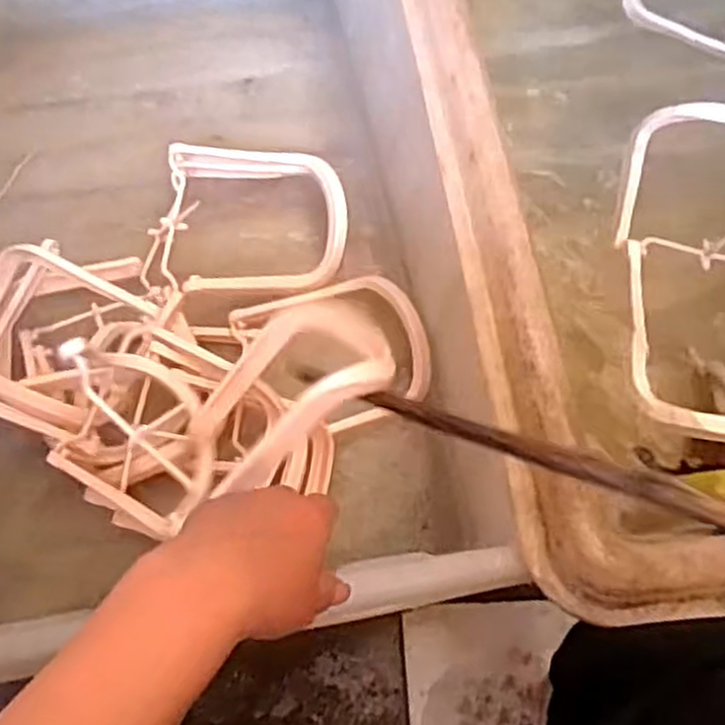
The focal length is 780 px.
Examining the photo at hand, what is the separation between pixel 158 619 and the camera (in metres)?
0.321

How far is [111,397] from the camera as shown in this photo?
0.758 meters

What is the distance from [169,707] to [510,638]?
0.522 metres

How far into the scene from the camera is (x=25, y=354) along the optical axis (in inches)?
31.76

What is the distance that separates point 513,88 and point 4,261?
1.824 feet

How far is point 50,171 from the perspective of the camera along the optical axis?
926 millimetres

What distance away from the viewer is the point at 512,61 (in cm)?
83.0

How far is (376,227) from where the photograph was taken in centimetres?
89.5

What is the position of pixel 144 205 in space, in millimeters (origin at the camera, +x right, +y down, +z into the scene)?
(-275, -198, 960)

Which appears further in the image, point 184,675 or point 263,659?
point 263,659

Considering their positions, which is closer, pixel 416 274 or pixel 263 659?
pixel 263 659

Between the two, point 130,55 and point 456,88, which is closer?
point 456,88

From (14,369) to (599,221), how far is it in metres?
0.612

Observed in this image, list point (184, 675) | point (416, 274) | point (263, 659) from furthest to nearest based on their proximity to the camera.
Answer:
point (416, 274)
point (263, 659)
point (184, 675)

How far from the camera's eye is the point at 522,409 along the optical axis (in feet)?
1.987

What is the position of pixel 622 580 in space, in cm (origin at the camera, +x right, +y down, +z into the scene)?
(17.1, 14.4, 54.9)

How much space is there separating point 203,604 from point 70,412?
447mm

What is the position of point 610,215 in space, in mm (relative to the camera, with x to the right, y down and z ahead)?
(236, -142, 774)

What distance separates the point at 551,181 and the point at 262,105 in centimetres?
38.0

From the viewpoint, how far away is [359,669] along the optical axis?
0.769 m

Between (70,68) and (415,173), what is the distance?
1.518ft

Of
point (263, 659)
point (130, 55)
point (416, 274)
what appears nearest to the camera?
point (263, 659)

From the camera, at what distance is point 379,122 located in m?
0.892
